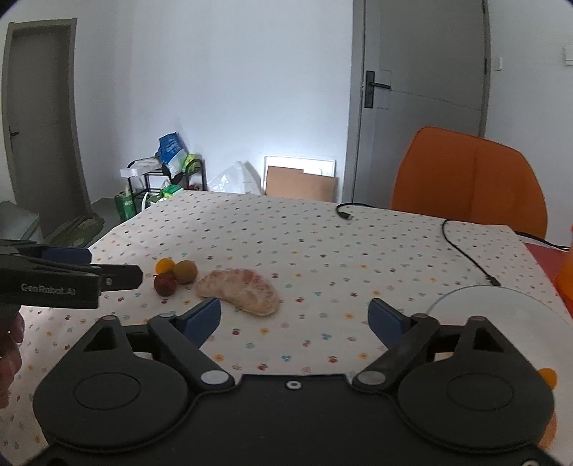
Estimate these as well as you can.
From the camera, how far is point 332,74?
About 1.376 metres.
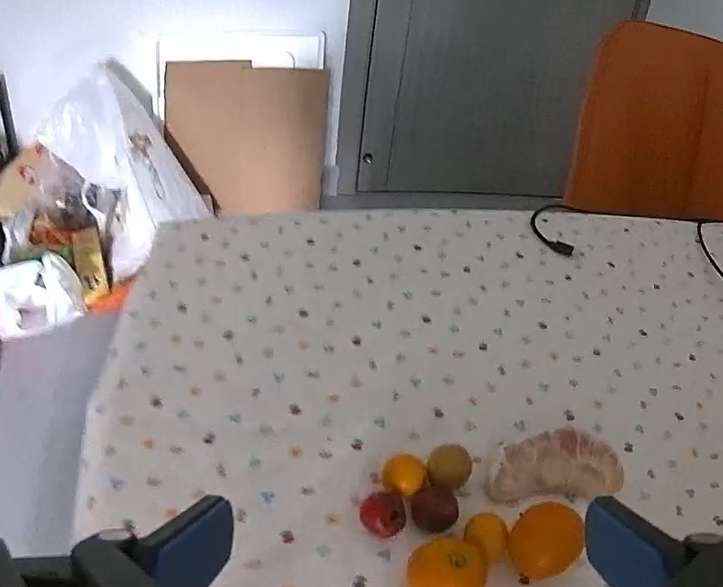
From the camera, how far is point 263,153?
About 1.659 metres.
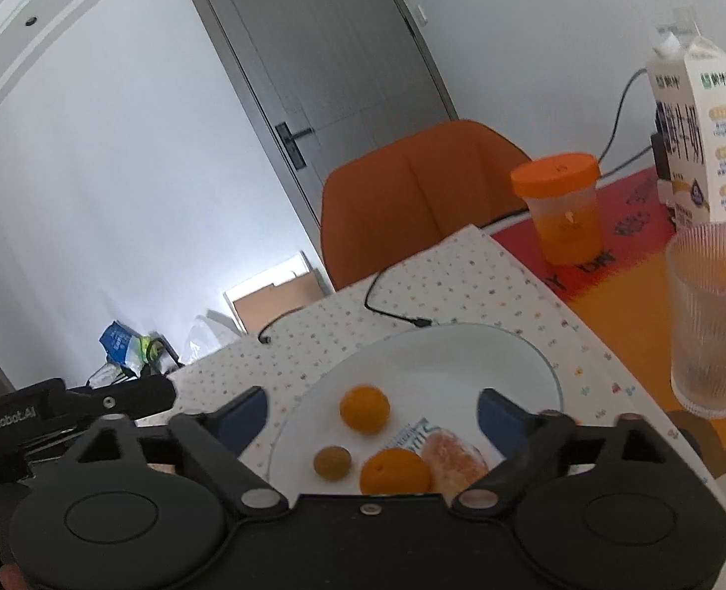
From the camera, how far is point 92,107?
About 1.365 metres.
